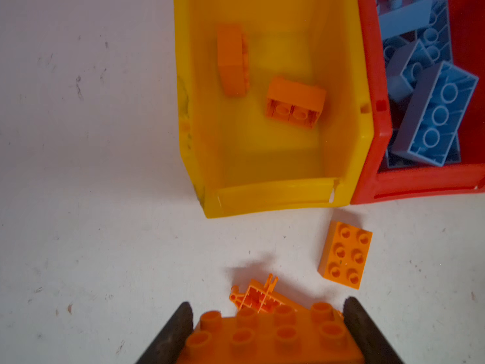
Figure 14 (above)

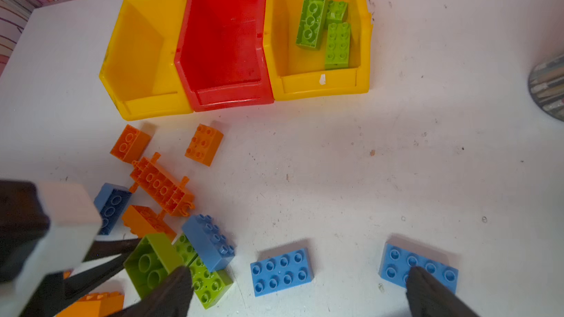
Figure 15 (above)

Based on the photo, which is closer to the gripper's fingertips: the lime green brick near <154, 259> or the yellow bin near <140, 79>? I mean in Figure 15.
the lime green brick

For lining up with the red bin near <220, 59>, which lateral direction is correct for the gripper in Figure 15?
left

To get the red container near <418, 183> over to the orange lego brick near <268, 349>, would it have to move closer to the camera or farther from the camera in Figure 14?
closer

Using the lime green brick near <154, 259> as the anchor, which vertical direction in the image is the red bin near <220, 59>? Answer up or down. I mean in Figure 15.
up

